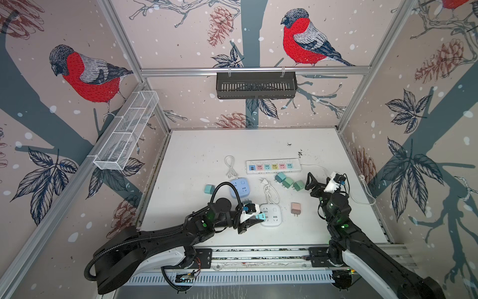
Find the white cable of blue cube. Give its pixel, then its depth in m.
(229, 160), 1.065 m
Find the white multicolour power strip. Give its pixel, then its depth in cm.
(274, 166), 100.6 cm
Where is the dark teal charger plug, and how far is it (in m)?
(280, 176), 0.969 m
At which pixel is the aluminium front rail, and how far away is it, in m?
(244, 259), 0.761 m
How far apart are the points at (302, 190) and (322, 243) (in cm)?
24.6
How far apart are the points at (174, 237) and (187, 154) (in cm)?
63.6
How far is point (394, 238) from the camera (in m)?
0.838
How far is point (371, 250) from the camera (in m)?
0.535
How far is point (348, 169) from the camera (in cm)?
103.2
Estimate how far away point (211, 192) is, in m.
0.924
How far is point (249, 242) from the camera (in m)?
0.792
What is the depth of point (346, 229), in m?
0.623
